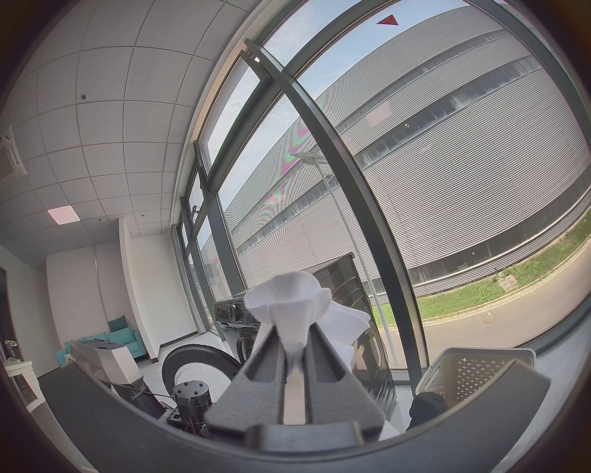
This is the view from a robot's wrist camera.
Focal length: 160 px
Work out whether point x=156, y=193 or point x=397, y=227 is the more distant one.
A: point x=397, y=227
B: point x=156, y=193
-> B
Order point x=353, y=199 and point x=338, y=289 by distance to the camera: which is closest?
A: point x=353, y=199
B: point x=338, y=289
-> B
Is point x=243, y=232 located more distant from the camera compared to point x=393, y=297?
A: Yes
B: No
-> A
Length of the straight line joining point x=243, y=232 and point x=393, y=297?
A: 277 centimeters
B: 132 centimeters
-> B
